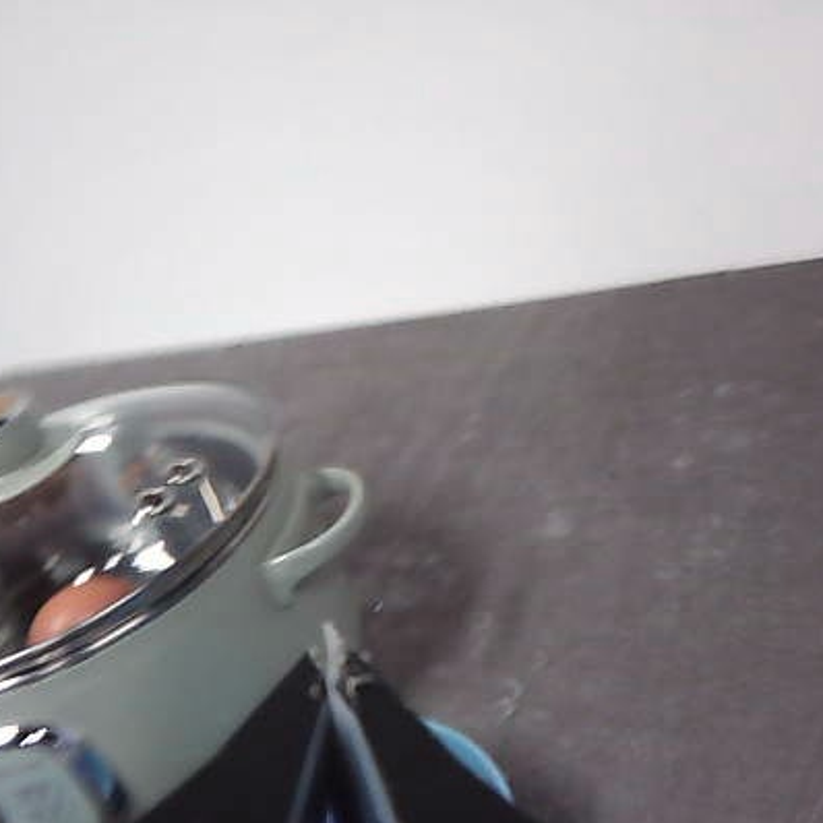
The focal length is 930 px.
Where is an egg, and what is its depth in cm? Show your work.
Location: (75, 598)
Endpoints: (29, 630), (121, 578)
Apparent size = sqrt((121 - 29)^2 + (630 - 578)^2) = 106 px
True size: about 5.1 cm
Distance = focal length * true size / apparent size = 930 * 5.1 / 106 = 44.7 cm
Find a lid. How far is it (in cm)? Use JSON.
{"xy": [61, 526], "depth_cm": 52.4}
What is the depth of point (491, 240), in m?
0.808
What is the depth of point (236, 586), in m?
0.373
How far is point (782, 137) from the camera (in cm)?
67.6
